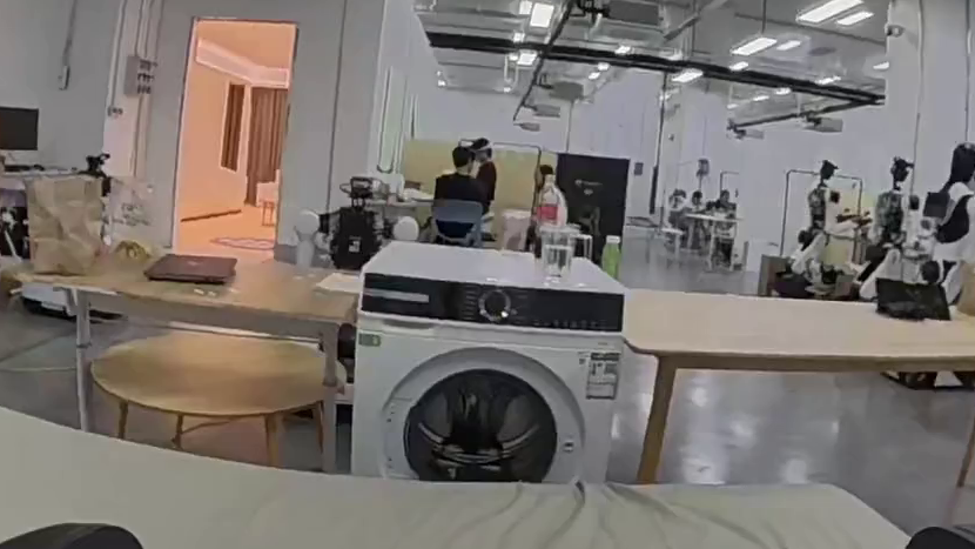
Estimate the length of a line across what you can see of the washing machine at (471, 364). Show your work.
Physical span ~ 57.3 cm
Opposite edges: (356, 357), (618, 375)
Span in the image = sqrt((618 - 356)**2 + (375 - 357)**2) = 263 px
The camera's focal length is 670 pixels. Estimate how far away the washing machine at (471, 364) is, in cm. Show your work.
Distance from the camera = focal length * physical span / span in the image = 670 * 57.3 / 263 = 146.0 cm
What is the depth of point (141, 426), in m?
2.131
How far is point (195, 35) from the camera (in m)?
5.940
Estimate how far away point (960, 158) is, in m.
3.685
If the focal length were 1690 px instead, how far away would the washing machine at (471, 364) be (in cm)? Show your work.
Distance from the camera = focal length * physical span / span in the image = 1690 * 57.3 / 263 = 368.2 cm
